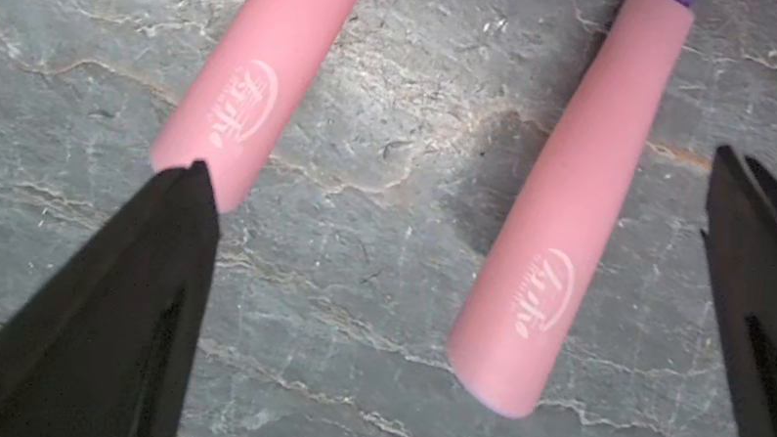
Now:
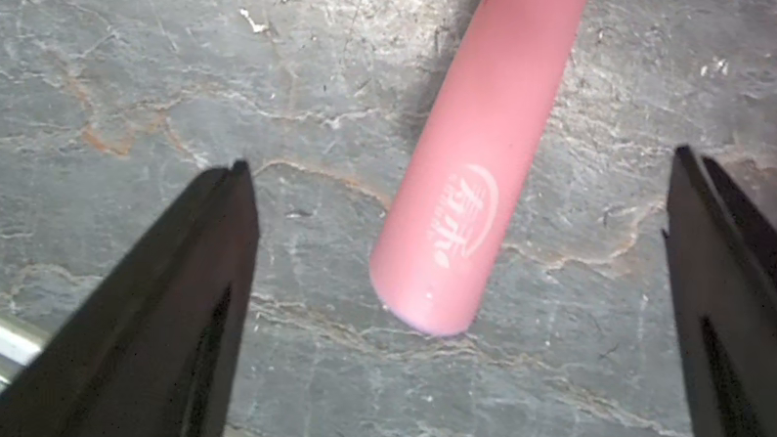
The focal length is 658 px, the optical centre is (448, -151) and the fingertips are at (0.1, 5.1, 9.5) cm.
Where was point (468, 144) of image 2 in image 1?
[258, 44]
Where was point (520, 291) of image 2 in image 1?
[299, 212]
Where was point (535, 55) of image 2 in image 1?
out of view
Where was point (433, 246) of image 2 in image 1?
[210, 128]
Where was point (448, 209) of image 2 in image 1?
[229, 97]
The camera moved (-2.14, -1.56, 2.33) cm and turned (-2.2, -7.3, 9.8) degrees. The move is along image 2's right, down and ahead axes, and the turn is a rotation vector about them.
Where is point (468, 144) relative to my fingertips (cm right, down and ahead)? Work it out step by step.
Same point in image 1: (258, 44)
Lens distortion: small
With the camera's turn undone = (258, 44) rotated by (2.2, 7.3, -9.8) degrees = (379, 34)
Disparity in y = 34 - 144 = -110 px
Pixels from centre = 34 - (-151) = 185 px
Depth = (focal length * move down - pixels from centre * move ahead) / disparity = (658 * (-1.56) - 185 * 2.33) / (-110) = (-1026.48 - 431.05) / (-110) = -1457.53 / (-110) = 13.3 cm
Right of the camera: about 0.4 cm
Down from the camera: about 5.6 cm
Offset = (right, down, depth) - fingertips = (0.4, 5.6, 13.3) - (0.1, 5.1, 9.5) = (0.3, 0.5, 3.8) cm
Between the fingers? no
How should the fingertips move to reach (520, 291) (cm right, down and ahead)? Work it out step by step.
Same point in image 1: (299, 212)
Lens distortion: small
With the camera's turn undone = (299, 212) rotated by (2.2, 7.3, -9.8) degrees = (446, 187)
Disparity in y = 187 - 291 = -104 px
Pixels from centre = 187 - (-151) = 338 px
Depth = (focal length * move down - pixels from centre * move ahead) / disparity = (658 * (-1.56) - 338 * 2.33) / (-104) = (-1026.48 - 787.54) / (-104) = -1814.02 / (-104) = 17.4 cm
Right of the camera: about 1.9 cm
Down from the camera: about 10.9 cm
Offset = (right, down, depth) - fingertips = (1.9, 10.9, 17.4) - (0.1, 5.1, 9.5) = (1.8, 5.8, 7.9) cm
Between the fingers? no
